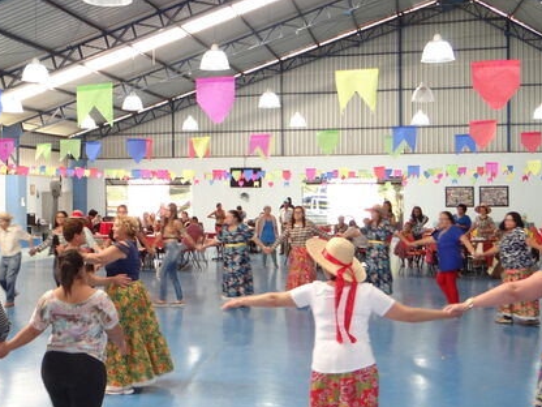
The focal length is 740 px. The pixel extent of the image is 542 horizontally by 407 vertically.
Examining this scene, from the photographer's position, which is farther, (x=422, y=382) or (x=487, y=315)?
(x=487, y=315)

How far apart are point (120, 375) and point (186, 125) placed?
47.9ft

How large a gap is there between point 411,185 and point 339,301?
20059 millimetres

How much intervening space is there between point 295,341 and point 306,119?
16.6 meters

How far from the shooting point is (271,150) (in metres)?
23.9

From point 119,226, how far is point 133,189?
20.0 m

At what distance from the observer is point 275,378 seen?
6064 millimetres

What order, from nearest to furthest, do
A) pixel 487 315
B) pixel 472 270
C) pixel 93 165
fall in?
1. pixel 487 315
2. pixel 472 270
3. pixel 93 165

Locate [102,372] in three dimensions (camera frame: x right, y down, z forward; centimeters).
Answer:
(-84, 84, 362)

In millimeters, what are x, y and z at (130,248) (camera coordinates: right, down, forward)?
(-1108, 356, 5789)

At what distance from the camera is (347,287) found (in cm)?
347

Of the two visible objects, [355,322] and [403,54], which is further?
[403,54]

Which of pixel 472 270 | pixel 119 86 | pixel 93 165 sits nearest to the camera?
pixel 472 270

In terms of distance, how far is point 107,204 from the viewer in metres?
25.8

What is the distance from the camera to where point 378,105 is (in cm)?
2340

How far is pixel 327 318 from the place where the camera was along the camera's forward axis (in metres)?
3.46

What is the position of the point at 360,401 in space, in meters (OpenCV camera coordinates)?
(0.39, 0.88, 3.40)

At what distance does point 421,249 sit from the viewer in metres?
15.3

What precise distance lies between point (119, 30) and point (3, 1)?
384 centimetres

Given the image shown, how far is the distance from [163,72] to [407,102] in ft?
25.0

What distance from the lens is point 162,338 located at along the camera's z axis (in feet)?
19.5

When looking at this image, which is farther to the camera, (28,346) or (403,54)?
(403,54)

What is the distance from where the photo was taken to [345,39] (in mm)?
23514
